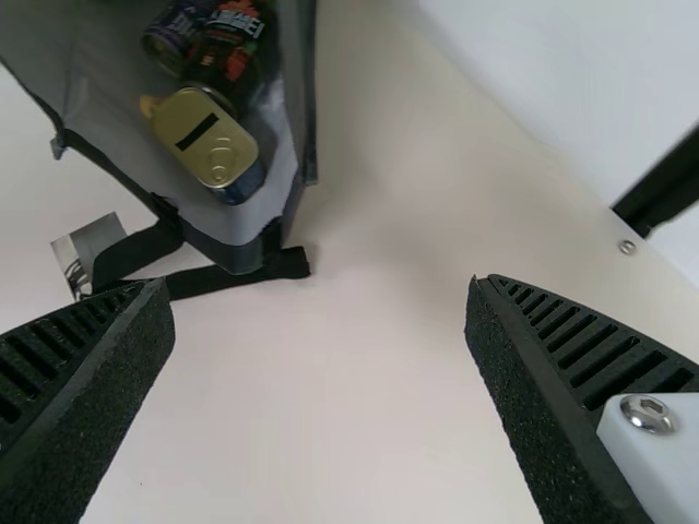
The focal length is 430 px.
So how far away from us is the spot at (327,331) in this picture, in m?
0.346
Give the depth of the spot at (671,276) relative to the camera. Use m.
0.361
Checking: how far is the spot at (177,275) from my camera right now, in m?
0.363
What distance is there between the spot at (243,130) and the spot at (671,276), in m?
0.384
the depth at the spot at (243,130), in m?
0.363
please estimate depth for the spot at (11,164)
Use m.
0.413
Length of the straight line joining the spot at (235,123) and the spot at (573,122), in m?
0.295
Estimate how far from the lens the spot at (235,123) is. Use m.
0.365
